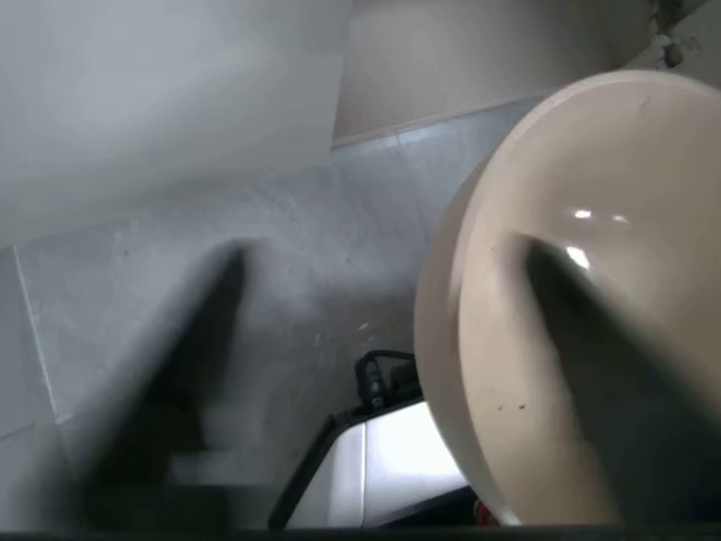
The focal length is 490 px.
further back: the spot at pixel <558, 226> or the spot at pixel <53, 283> ... The spot at pixel <53, 283>
range delta the spot at pixel <36, 236> minus the bowl seen at <654, 271> ... 399 mm
z offset the spot at pixel <238, 364> from the spot at pixel <518, 486> ... 554 mm
distance from camera to the spot at pixel <404, 226> ... 714 mm
